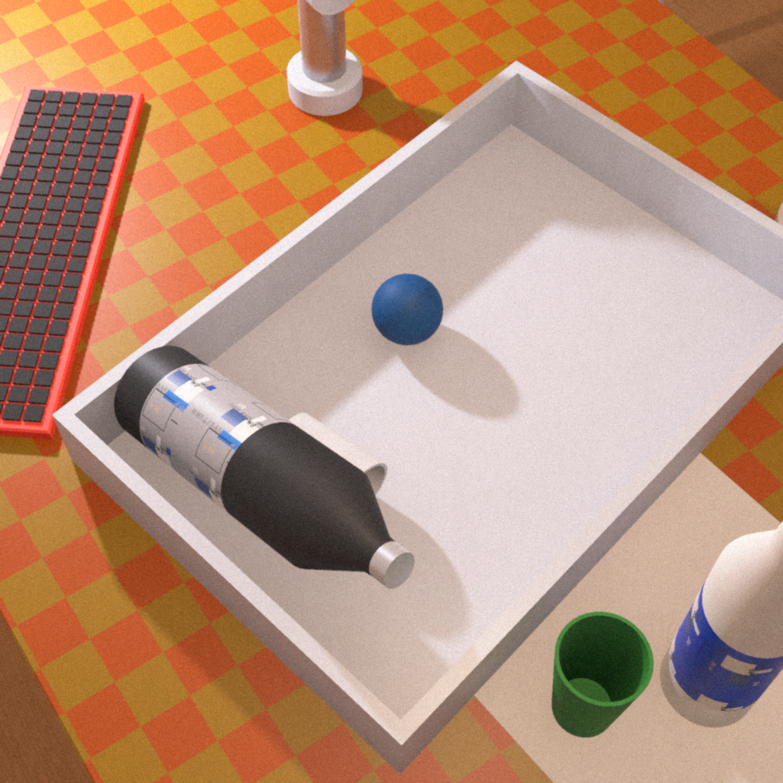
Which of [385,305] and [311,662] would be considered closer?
[311,662]

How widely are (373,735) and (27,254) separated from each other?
1.934 ft

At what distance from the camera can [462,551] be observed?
1.01 meters

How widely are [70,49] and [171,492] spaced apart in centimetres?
59.5

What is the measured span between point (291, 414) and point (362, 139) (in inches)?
13.96

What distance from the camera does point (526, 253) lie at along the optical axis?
3.890 ft

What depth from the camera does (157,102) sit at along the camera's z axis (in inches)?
51.30

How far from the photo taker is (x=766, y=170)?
1254mm

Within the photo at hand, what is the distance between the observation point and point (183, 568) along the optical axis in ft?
3.28

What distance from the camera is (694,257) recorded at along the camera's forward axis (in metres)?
1.18

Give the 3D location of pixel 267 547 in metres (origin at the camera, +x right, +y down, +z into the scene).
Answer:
(-0.105, 0.132, 1.007)

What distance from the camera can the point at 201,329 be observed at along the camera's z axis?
1.06m

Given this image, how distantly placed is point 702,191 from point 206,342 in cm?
49.3

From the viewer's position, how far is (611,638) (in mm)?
886

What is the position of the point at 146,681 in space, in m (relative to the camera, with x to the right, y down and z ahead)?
(-0.194, 0.230, 0.945)

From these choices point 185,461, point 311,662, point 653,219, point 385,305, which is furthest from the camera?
point 653,219
